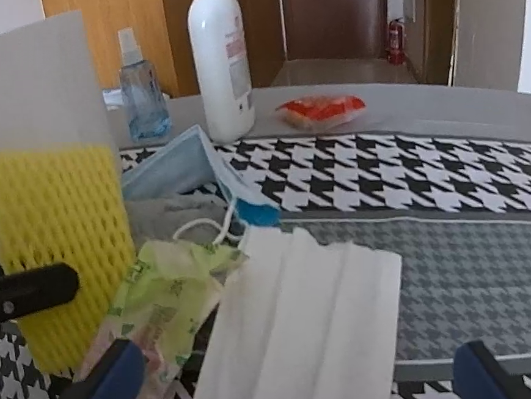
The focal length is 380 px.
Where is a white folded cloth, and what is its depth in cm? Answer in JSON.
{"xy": [303, 339], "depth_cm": 16.0}
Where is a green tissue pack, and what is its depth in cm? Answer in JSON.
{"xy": [169, 297], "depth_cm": 14.7}
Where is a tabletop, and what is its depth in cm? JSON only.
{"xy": [510, 199], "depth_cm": 24.3}
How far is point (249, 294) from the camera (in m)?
0.179
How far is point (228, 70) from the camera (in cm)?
30.6
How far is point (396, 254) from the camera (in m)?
0.199
